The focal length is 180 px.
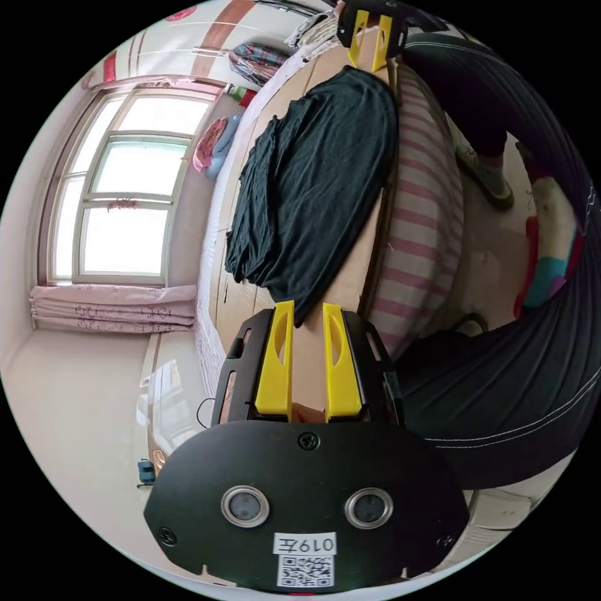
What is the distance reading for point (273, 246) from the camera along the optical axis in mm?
362

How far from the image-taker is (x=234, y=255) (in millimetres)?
692

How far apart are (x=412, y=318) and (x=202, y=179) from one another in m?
3.802

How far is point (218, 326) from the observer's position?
1151mm

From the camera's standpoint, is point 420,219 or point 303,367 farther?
point 303,367

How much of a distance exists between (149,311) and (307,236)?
349.9 cm

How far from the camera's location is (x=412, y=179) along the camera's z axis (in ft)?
0.615

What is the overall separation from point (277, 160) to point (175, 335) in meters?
3.385

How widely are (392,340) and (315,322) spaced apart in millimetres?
126

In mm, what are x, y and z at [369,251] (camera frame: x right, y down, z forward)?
(83, -67, 202)

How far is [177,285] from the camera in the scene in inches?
114.92

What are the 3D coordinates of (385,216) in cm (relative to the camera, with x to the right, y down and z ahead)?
(10.7, -11.6, 19.6)

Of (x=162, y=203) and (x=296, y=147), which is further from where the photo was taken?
(x=162, y=203)

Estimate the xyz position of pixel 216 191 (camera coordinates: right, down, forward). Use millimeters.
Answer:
(-1313, -1737, 2159)

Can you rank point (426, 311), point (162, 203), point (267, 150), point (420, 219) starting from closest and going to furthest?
point (420, 219) → point (426, 311) → point (267, 150) → point (162, 203)

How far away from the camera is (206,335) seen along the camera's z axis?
1.818m

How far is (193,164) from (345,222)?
3.839 metres

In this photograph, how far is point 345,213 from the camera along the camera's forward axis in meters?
0.221

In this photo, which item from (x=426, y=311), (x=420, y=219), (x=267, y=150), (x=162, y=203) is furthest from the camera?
(x=162, y=203)

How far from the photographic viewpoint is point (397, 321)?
23.0 centimetres

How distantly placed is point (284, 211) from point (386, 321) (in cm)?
29.7

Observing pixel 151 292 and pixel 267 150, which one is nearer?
pixel 267 150

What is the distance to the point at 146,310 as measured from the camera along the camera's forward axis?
239.7cm
